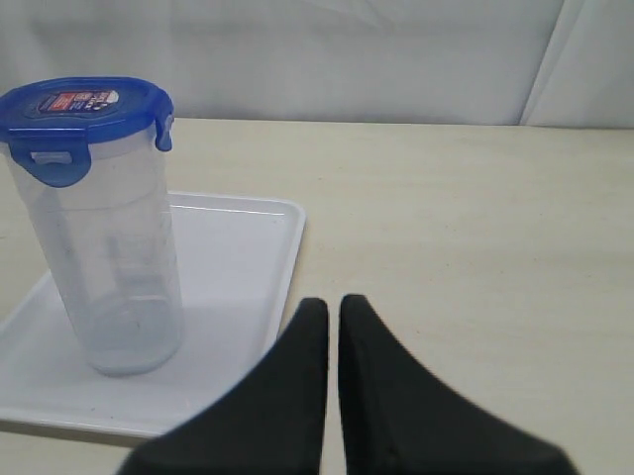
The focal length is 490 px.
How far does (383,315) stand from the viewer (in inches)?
14.96

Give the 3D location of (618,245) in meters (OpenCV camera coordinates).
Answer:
(0.289, 0.026, 0.471)

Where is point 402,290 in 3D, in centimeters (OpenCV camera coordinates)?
(7.2, 6.0, 40.5)

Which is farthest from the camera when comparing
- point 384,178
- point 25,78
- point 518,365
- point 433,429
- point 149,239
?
point 25,78

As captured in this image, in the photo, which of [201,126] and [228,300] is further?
[201,126]

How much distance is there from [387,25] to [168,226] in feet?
1.373

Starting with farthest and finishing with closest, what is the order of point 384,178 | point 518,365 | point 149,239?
point 384,178
point 518,365
point 149,239

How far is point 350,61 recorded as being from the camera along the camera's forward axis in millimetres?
633

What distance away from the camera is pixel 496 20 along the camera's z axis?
0.587m

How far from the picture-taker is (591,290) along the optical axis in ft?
1.363

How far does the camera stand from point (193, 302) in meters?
0.386

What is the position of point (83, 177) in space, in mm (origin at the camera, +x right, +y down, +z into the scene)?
(-113, -20, 239)

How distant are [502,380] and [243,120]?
0.500m

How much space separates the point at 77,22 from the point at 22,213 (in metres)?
0.294

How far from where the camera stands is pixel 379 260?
437 millimetres

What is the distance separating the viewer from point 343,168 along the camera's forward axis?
58.4 cm

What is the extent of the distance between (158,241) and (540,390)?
266 millimetres

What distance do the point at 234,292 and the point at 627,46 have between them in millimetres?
562

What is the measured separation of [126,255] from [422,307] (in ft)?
0.746

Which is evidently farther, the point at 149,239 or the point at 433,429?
the point at 149,239

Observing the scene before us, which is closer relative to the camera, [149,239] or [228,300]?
[149,239]

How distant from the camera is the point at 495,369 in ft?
1.120

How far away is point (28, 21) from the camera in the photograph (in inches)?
25.11
